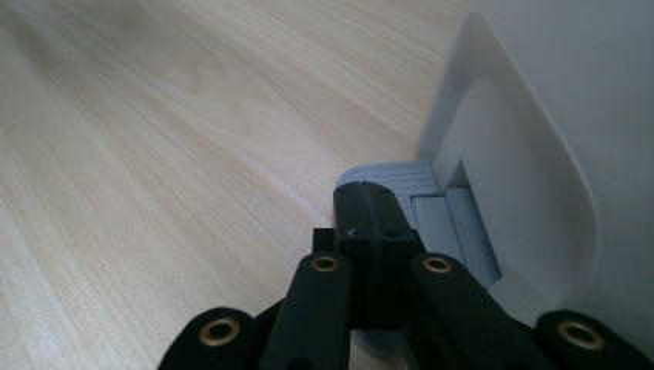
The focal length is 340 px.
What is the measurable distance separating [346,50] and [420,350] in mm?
182

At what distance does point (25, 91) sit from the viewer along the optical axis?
16.0 centimetres

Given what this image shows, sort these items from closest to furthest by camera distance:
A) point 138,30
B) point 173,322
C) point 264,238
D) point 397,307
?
point 397,307 < point 173,322 < point 264,238 < point 138,30

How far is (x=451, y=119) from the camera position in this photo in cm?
11.3

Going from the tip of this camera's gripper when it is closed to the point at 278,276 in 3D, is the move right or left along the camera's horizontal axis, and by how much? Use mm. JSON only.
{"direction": "left", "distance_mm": 25}

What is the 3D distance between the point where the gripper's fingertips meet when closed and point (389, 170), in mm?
17

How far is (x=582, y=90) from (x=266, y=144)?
0.12m

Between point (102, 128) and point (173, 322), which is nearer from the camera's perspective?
point (173, 322)

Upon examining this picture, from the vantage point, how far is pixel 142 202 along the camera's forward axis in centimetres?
12.8

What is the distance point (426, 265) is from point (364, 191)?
1.27 inches

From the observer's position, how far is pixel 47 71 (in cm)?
17.0

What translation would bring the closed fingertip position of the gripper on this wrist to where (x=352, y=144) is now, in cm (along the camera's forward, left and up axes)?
(4.3, -0.3, 2.5)

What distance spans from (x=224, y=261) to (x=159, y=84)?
108mm

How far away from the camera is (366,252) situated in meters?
0.07

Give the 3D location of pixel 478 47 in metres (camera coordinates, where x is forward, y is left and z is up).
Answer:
(0.082, -0.038, 0.034)

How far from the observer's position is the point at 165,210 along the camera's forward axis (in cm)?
12.6

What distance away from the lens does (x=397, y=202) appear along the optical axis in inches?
3.34

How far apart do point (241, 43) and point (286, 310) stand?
0.18m

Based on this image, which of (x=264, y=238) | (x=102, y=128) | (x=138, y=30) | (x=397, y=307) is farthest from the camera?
(x=138, y=30)

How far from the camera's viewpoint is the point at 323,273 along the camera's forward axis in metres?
0.06

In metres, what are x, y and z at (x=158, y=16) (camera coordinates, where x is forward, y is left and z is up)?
(0.212, 0.107, 0.107)

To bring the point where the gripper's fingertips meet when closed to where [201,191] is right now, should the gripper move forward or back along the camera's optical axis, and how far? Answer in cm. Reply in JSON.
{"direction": "forward", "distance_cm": 2.0}

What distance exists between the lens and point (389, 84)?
18.6cm

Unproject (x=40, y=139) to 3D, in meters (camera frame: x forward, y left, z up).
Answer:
(0.143, 0.122, 0.019)

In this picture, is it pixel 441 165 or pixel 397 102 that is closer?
pixel 441 165

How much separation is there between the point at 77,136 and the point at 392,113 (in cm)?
14.6

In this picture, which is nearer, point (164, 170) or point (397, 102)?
point (164, 170)
